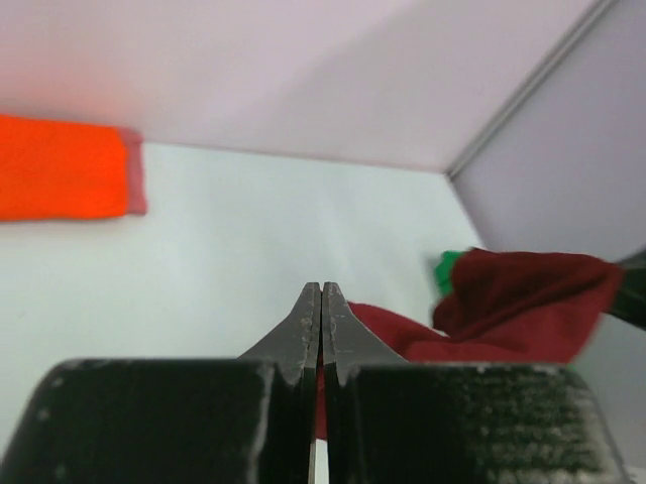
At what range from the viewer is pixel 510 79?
966 millimetres

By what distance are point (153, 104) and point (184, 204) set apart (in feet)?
0.66

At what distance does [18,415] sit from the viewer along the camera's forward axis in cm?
48.3

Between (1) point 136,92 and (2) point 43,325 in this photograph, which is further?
(1) point 136,92

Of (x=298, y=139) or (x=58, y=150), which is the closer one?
(x=58, y=150)

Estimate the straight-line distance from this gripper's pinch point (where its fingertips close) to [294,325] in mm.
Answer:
49

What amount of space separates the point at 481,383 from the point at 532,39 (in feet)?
3.50

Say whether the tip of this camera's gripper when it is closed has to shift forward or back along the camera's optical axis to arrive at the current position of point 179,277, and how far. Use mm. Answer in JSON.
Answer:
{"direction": "forward", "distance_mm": 524}

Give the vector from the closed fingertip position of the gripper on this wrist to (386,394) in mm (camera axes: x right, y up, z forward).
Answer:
(7, 5, -117)

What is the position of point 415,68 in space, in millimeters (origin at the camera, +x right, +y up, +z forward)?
(194, 377, 857)

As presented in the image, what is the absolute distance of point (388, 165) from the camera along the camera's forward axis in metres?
1.11

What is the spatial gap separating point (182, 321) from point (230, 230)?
212 mm

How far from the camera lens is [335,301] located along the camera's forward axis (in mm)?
123

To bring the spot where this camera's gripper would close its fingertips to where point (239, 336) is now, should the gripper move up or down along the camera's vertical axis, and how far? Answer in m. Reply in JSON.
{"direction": "down", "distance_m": 0.141}

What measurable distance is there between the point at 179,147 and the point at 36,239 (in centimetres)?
33.5

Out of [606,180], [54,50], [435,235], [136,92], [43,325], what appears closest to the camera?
[43,325]

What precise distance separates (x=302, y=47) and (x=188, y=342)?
1.858 feet

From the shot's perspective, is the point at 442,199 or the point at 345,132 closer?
the point at 345,132

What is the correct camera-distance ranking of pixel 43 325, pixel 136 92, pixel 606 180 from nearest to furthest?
pixel 43 325
pixel 136 92
pixel 606 180

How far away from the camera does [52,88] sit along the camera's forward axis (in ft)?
2.24

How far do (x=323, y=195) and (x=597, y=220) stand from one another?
616mm

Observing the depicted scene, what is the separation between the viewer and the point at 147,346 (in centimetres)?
58.8

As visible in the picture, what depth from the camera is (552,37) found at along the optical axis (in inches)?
35.16

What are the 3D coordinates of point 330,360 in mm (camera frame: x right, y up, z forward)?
(1, -24, 78)

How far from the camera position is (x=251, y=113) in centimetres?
83.8

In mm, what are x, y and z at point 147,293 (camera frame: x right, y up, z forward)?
(-289, -86, 635)

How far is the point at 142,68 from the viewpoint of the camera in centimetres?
69.4
